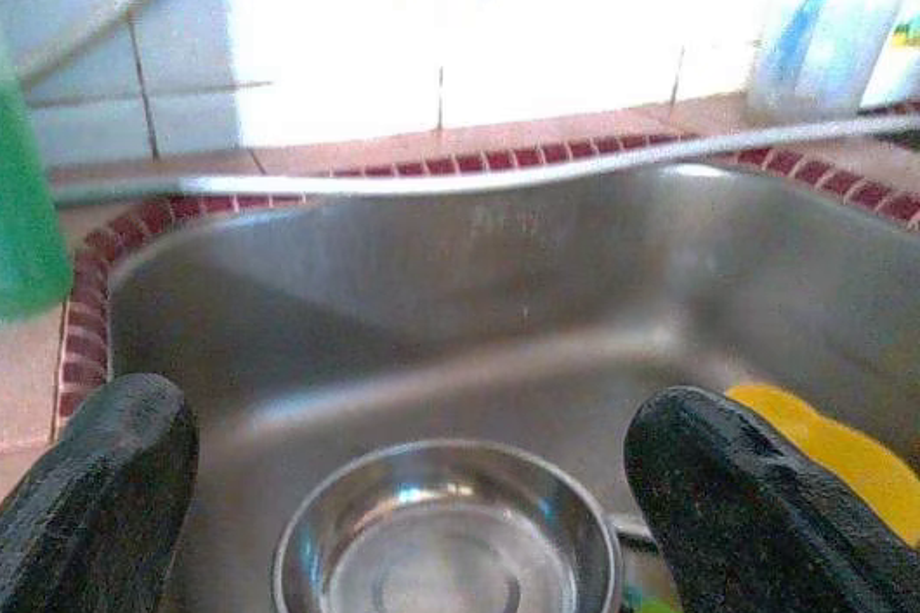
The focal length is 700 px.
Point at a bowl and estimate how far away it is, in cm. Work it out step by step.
Position in the image: (446, 575)
Edges: (273, 580), (620, 580)
Size in the image = 620 - 273 = 347 px
Real size ≈ 16.2 cm
Depth = focal length · real size / size in the image = 700 · 16.2 / 347 = 32.7 cm
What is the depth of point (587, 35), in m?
0.474
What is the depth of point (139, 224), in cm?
35.4
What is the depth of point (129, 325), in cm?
31.8
